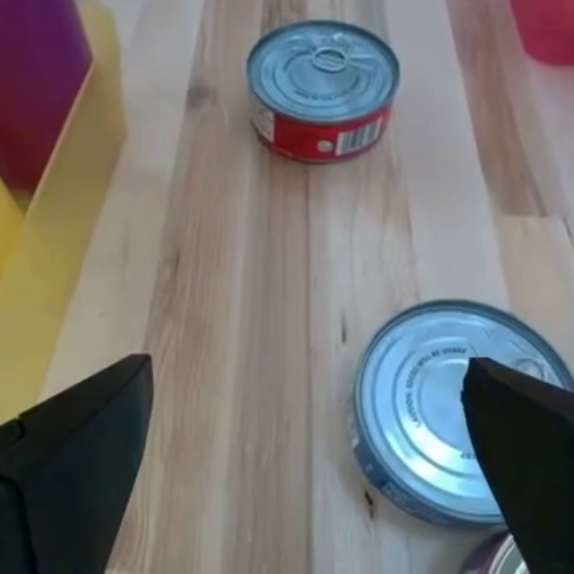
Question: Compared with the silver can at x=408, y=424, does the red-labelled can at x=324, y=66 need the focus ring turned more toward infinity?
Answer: Yes.

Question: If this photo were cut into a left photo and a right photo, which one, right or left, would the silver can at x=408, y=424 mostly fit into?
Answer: Right.

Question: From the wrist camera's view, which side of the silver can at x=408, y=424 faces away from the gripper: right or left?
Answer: Right.

